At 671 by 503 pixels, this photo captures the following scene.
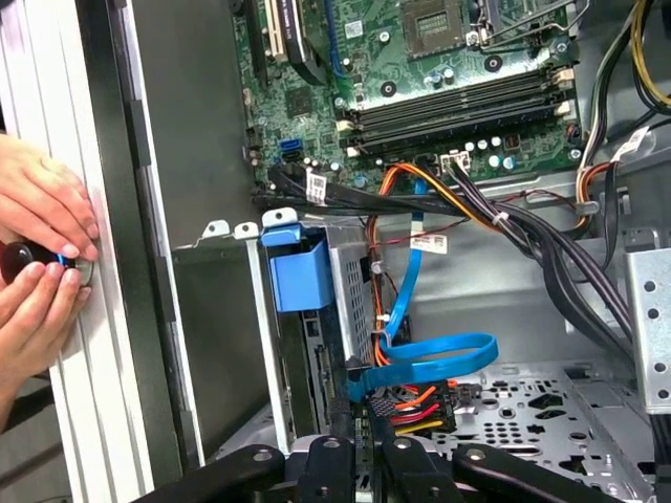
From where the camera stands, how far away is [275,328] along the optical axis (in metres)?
0.21

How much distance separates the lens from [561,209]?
295 mm

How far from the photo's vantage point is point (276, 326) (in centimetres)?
20.6

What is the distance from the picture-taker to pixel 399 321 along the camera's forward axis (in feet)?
0.88

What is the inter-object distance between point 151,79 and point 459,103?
20.2 cm

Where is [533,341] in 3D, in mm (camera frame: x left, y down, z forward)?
(-152, 64, 314)

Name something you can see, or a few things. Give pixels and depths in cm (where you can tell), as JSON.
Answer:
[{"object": "blue flat cable", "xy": [440, 357]}, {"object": "green motherboard", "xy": [440, 63], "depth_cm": 30.4}]

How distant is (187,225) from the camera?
239 millimetres

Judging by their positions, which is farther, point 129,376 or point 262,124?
point 129,376

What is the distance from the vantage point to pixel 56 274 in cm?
39.5

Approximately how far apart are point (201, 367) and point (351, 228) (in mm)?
119

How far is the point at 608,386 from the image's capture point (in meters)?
0.28

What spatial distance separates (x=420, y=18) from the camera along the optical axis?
0.998 ft

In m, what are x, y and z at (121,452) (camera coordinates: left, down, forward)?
(0.223, 0.207, 0.434)

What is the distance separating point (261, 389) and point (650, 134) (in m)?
0.28

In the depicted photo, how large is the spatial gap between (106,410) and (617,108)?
0.53 meters

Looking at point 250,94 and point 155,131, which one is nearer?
point 155,131

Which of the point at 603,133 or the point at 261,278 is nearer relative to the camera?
the point at 261,278
